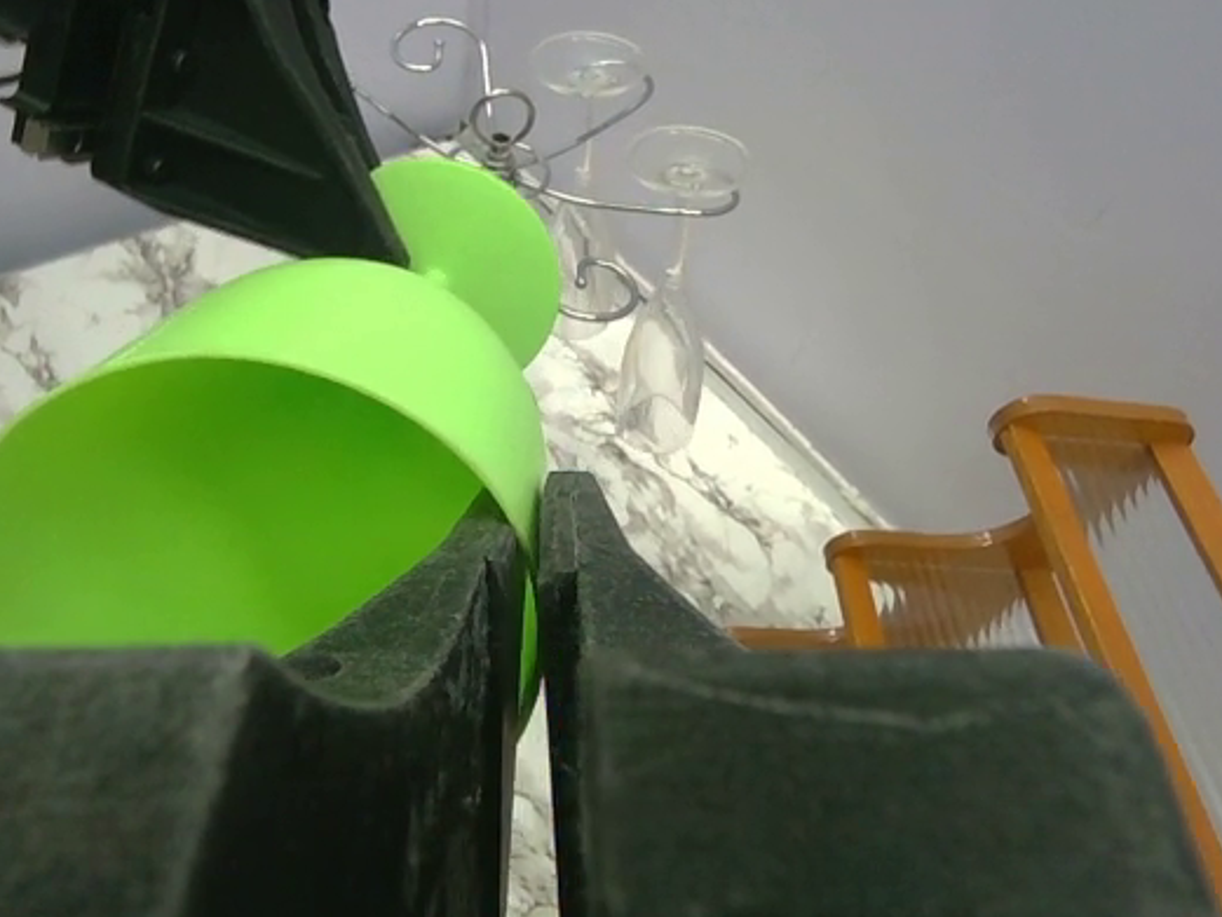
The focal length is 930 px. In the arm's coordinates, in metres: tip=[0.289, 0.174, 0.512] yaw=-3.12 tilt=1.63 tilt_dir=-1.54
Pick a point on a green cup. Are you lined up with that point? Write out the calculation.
Green cup: at (282, 449)
Spot straight below the gripper: (539, 485)
Gap right in the image ≈ -0.046 m
Gap up in the image ≈ 0.021 m
Image right, in the arm's axes = (cos(yaw), sin(yaw)) = (cos(-3.12), sin(-3.12)) = (-1.000, -0.022)
Image up, in the arm's axes = (-sin(yaw), cos(yaw)) = (0.022, -1.000)
Move = gap right × image right + gap up × image up = -0.046 × (-1.000, -0.022) + 0.021 × (0.022, -1.000) = (0.046, -0.020) m
Target = tip + move = (0.289, 0.174) + (0.046, -0.020) = (0.335, 0.154) m
Distance to move = √(0.046² + (-0.020)²) = 0.050 m
Lined up (within 0.02 m)? 0.050 ≥ 0.02, so no
